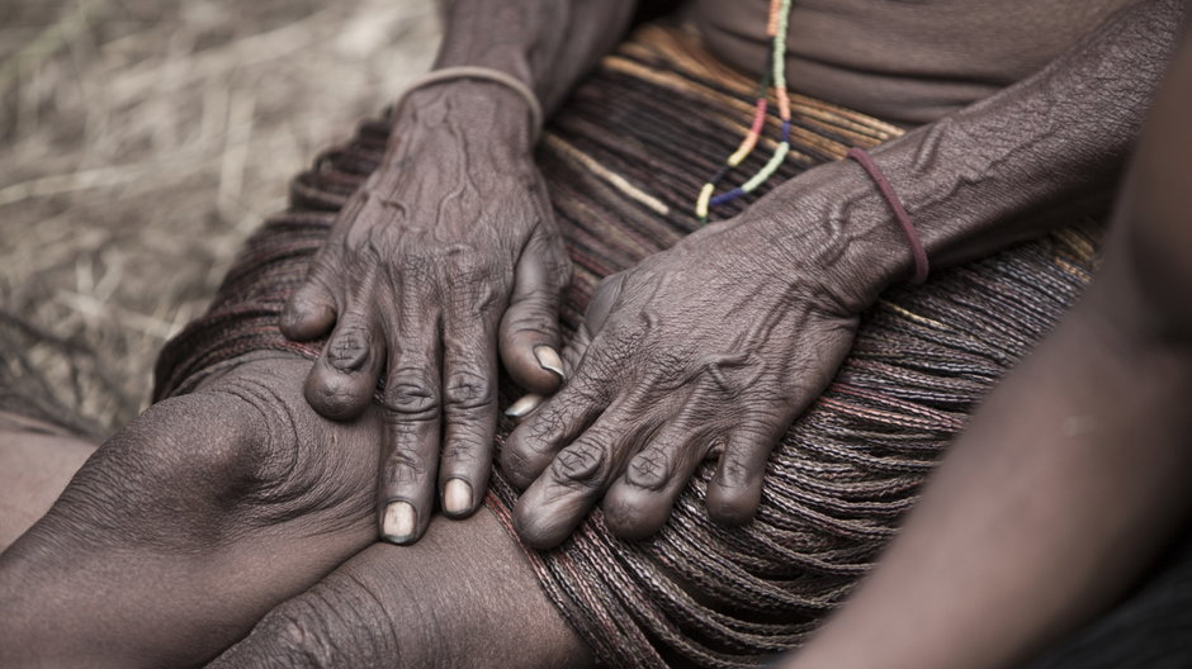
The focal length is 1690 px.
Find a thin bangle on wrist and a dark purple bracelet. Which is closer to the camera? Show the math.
Thin bangle on wrist: pixel (482, 77), depth ≈ 77.1 cm
Dark purple bracelet: pixel (897, 213), depth ≈ 65.9 cm
Comparison: 65.9 < 77.1
Answer: dark purple bracelet
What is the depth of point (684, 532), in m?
0.630
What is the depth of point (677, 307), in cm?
64.4
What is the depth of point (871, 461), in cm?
64.7
